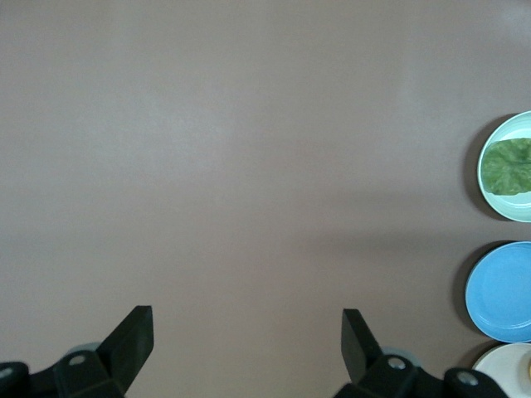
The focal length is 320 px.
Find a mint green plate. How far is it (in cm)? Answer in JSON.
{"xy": [513, 209], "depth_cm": 59.0}
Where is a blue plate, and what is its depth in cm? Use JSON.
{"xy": [501, 290], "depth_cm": 60.8}
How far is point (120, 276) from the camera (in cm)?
62.9
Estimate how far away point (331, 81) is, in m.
0.574
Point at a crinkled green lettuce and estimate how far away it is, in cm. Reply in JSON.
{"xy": [508, 166], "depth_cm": 57.8}
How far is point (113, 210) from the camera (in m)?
0.612
